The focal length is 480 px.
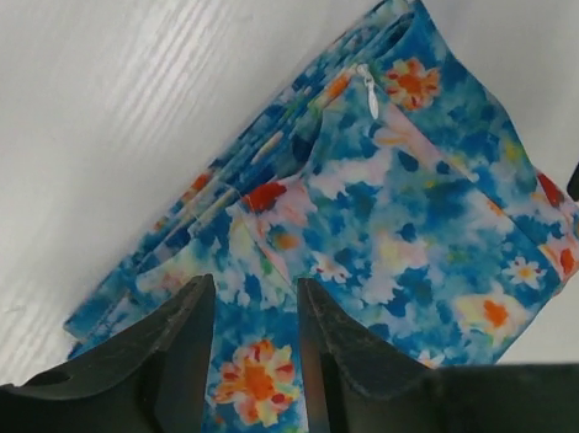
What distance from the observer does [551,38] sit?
0.298 metres

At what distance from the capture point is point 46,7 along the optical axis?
0.202m

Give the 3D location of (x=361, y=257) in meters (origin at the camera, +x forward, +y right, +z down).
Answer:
(0.233, 0.035, 0.020)

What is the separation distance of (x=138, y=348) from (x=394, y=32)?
183 millimetres

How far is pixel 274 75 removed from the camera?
0.237 metres

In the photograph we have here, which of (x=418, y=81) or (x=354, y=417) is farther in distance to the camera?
(x=418, y=81)

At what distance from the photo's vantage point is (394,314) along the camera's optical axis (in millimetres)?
234

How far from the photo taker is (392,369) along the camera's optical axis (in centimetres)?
7.8

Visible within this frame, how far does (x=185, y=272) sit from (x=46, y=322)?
0.072m

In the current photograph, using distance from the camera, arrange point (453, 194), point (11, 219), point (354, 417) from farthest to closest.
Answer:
point (453, 194), point (11, 219), point (354, 417)

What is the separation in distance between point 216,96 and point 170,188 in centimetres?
4.9

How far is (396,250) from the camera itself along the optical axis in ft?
0.774

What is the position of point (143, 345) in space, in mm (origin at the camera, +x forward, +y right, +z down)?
(93, -29, 25)

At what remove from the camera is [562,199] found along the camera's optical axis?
242 millimetres

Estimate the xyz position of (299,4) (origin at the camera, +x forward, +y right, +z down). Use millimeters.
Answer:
(241, 5, -105)

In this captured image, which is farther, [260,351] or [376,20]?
[376,20]

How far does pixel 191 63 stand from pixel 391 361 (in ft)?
0.593

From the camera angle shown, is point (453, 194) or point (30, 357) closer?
point (30, 357)

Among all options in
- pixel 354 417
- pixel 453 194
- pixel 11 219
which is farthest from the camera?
pixel 453 194

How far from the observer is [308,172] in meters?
0.227

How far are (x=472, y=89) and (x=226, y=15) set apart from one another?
0.118m

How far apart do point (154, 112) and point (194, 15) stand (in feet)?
0.161

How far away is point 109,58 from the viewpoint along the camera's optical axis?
0.692 ft
